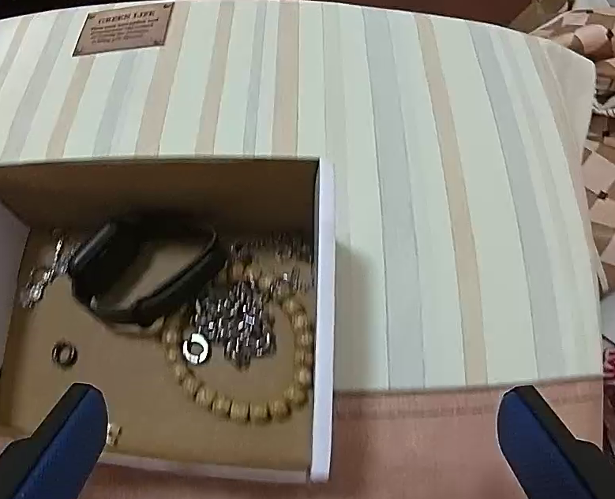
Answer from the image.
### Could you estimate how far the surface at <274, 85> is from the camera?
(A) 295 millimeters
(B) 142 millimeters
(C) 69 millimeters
(A)

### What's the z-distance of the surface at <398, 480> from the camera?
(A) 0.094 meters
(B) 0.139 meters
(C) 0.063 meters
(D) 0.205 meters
(D)

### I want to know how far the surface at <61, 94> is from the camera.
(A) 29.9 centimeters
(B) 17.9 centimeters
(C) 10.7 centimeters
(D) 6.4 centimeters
(A)

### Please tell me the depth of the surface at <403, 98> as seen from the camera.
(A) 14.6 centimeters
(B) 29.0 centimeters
(B)

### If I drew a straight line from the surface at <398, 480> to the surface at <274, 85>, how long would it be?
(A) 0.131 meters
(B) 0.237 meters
(B)

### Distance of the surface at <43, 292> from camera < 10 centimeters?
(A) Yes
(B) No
(B)

